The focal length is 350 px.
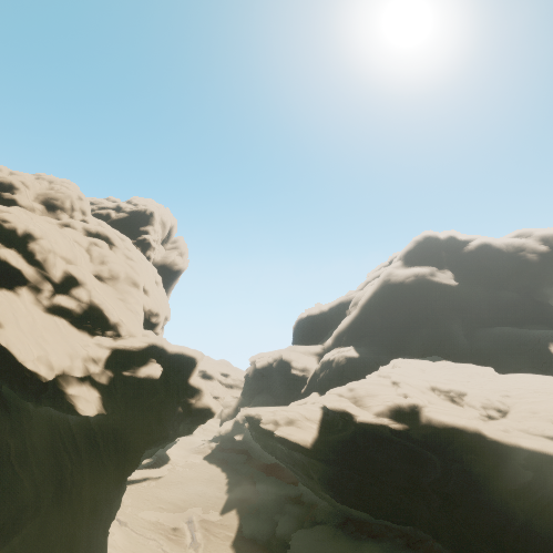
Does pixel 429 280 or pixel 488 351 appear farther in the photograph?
pixel 429 280

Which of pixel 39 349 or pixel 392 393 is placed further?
pixel 392 393

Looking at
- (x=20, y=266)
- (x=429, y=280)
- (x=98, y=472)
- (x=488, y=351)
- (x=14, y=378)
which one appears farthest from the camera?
(x=429, y=280)

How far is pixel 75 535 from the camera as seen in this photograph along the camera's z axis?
22582 millimetres

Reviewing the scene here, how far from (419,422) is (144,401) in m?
23.4

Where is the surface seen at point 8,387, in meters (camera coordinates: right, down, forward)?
(-17.36, 7.10, 22.28)

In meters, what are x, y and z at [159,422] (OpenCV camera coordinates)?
(-8.99, 10.94, 27.23)

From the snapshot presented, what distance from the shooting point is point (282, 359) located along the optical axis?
7445 centimetres

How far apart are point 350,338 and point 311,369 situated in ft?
31.8

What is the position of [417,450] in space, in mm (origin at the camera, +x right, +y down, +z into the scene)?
(11896, 14751, 32999)

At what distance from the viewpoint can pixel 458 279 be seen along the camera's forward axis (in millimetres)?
71681

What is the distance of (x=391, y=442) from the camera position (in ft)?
112

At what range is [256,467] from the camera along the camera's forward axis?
194ft

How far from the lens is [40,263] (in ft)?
96.1

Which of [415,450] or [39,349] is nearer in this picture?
[39,349]

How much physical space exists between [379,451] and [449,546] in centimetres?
788

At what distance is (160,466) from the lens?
193 feet

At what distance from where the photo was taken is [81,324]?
92.7 feet

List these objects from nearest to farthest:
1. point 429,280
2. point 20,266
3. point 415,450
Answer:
1. point 20,266
2. point 415,450
3. point 429,280

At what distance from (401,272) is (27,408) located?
66670 mm

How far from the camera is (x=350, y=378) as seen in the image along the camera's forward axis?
61.3 m

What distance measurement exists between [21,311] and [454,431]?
117 feet

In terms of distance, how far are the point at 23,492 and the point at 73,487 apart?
3.70 m
